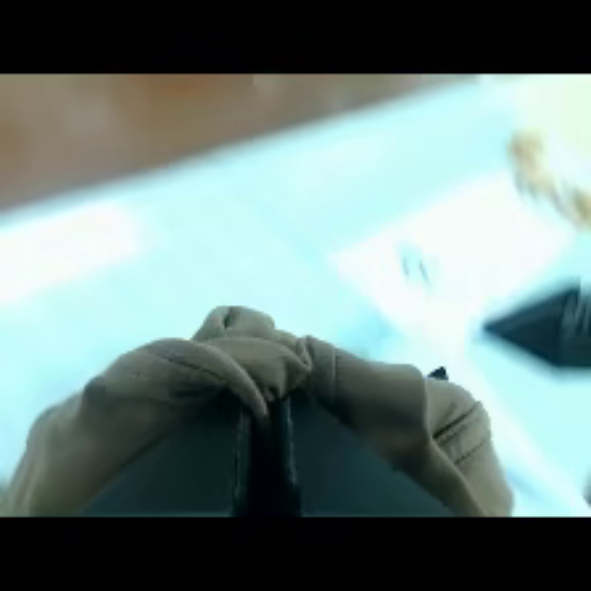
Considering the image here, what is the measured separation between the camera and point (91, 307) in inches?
29.78

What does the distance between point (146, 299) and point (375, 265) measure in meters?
0.412

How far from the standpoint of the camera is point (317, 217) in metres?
1.057

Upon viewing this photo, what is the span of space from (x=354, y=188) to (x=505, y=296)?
32.9cm

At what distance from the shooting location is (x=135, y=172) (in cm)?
95.1

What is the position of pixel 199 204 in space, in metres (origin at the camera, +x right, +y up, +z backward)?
(-0.115, 0.153, -0.960)

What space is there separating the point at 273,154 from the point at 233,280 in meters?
0.339

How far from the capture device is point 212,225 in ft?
3.087

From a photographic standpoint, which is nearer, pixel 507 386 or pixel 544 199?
pixel 507 386

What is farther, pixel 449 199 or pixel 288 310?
pixel 449 199

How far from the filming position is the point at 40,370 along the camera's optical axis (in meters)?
0.676

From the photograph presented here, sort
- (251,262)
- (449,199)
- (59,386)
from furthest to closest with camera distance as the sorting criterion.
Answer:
1. (449,199)
2. (251,262)
3. (59,386)

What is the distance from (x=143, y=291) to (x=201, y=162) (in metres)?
0.315

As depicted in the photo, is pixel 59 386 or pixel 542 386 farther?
pixel 542 386

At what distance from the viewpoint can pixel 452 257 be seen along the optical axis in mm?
1138

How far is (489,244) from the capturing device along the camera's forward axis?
1205 millimetres

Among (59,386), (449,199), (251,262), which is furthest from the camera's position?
(449,199)

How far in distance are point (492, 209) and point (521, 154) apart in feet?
0.706

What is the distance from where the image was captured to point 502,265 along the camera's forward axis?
117.9cm

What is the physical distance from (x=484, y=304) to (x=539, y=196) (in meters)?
0.437

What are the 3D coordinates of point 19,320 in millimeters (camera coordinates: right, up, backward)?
(-286, -17, -710)

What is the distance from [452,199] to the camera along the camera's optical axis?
125.6 centimetres

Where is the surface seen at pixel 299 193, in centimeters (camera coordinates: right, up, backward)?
(4.1, 19.0, -107.8)
